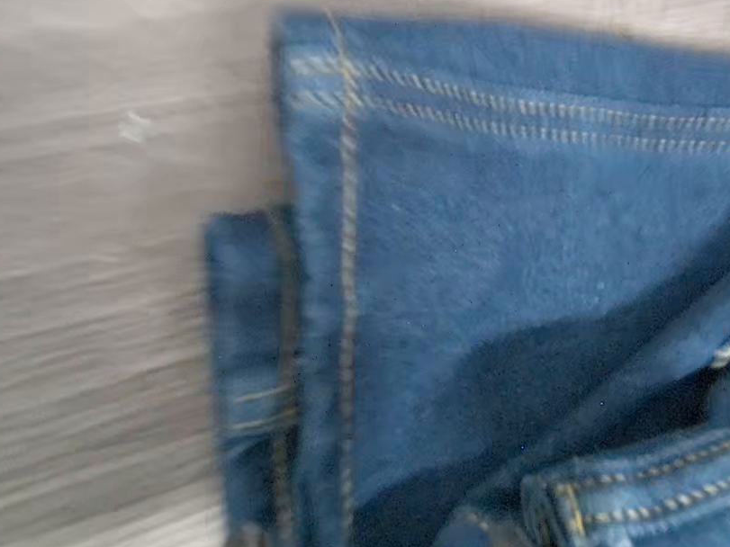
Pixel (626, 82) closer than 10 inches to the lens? Yes
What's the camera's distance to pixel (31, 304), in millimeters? The depth is 129 millimeters.
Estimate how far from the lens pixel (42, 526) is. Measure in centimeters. It's roughly 12.8 centimeters from the lens.
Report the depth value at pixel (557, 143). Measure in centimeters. 15.0 centimeters.
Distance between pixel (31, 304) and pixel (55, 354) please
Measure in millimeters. Best guess: 11 millimeters.
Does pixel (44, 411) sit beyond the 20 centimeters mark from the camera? No
